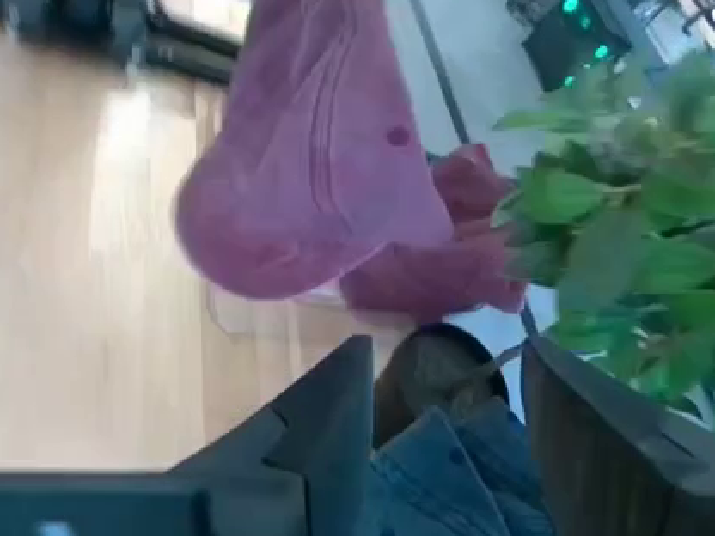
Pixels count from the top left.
How far back from the lens is point (201, 36) (centimetres)? Tell me briefly.
Maybe 67.0 cm.
Which is closer to where the photo was taken from, point (705, 117) or point (531, 23)? Answer in a sentence.
It looks like point (705, 117) is nearer.
Need to know how much deeper point (399, 287) is than point (411, 444). Give it in centimetres. Tell me briefly.
Looks like 20.2 cm.
Point (672, 162) vs point (600, 18): is the first one farther from the camera? Yes or no?
no
Let me check the distance from point (399, 287) to point (705, 117). Give it in centimetres. Answer in a sentence.
My estimate is 35.3 cm.
